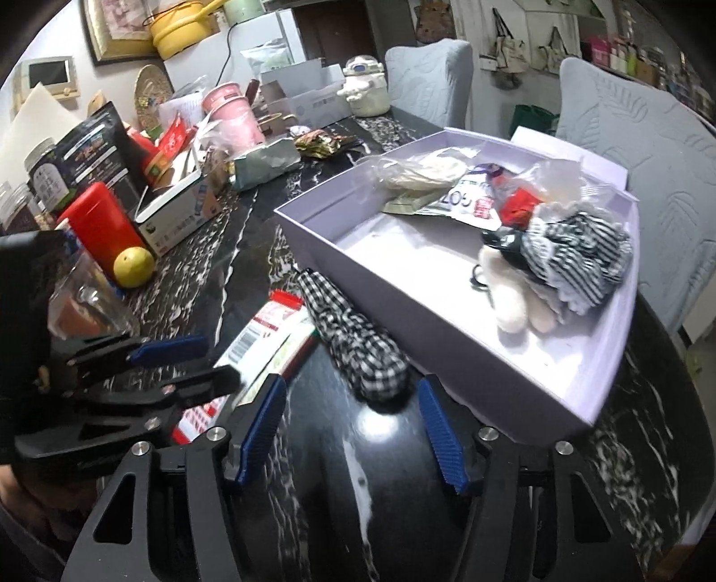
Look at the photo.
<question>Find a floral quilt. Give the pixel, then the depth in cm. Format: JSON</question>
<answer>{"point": null, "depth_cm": null}</answer>
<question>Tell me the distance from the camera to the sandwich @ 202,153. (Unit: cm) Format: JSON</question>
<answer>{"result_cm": null}</answer>
<question>At which pixel can you see a yellow fruit, and how far away, in cm? Format: JSON</question>
<answer>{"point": [134, 267], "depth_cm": 25.4}</answer>
<question>At which pixel can you see a lilac box, and how far away, in cm? Format: JSON</question>
<answer>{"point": [403, 323], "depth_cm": 13.2}</answer>
<question>Where along the depth axis is the spot at 260,491, counting from the camera? (Unit: cm) Format: JSON</question>
<answer>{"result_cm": 12.2}</answer>
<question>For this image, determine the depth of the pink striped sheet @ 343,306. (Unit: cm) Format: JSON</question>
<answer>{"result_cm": null}</answer>
